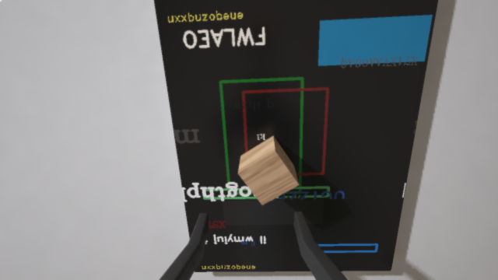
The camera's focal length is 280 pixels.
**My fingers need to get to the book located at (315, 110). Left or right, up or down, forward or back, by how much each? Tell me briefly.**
Travel 4.2 cm to the right, 5.1 cm up and 4.5 cm forward.

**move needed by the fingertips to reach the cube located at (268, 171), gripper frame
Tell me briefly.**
Estimate: 1.0 cm to the right, 2.0 cm up and 1.9 cm forward.

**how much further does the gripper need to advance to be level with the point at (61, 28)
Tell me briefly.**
6.1 cm.

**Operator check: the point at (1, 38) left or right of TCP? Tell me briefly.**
Left, as far as I can tell.

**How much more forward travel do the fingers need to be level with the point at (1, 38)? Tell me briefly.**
The point at (1, 38) is 6.3 cm ahead.

